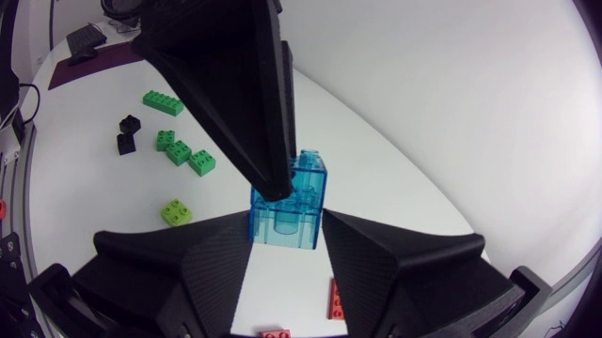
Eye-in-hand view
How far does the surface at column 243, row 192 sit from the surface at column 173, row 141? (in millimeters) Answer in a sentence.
It's about 144 millimeters.

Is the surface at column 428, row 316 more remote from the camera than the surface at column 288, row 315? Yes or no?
no

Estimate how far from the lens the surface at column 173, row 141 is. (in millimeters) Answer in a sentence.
That's 314 millimeters.

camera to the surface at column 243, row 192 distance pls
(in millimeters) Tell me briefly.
Maybe 323 millimeters.

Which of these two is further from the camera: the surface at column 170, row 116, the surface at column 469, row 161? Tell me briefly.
Probably the surface at column 469, row 161.

